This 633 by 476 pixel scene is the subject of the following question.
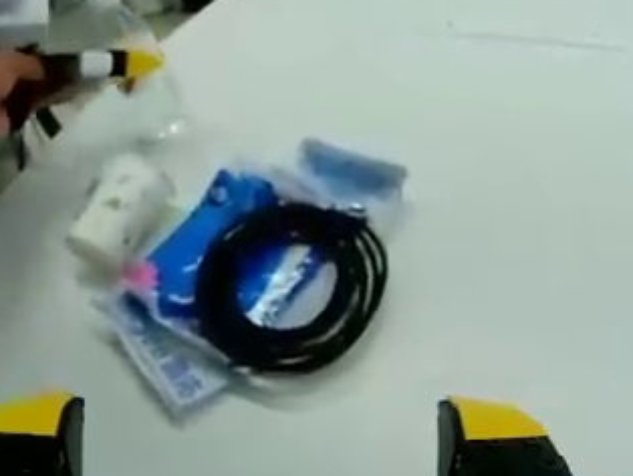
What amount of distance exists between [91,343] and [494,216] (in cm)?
30.1

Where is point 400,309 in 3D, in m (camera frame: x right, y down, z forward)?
(0.051, 0.043, 0.251)

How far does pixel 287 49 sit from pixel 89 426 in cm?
49.1

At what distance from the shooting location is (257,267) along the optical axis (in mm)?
268

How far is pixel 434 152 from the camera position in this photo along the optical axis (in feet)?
1.097

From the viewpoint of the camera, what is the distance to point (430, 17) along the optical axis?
51.0 centimetres

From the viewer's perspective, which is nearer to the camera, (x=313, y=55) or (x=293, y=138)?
(x=293, y=138)

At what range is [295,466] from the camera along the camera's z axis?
0.656 feet

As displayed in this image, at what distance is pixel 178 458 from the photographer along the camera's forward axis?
0.211 m

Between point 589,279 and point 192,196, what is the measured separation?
1.044ft

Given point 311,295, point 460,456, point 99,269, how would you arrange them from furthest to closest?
point 99,269 → point 311,295 → point 460,456

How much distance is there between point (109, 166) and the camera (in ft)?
1.013

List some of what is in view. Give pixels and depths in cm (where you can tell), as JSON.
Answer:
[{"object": "white cup", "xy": [113, 206], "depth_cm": 29.3}, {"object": "coiled black cable", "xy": [287, 283]}]

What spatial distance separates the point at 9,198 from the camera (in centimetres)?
45.4

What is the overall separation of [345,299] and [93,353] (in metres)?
0.183

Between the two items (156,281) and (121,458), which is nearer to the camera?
(121,458)

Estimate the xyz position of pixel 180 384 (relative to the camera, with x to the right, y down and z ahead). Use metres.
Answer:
(-0.075, 0.086, 0.227)

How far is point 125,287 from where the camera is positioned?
26.6cm
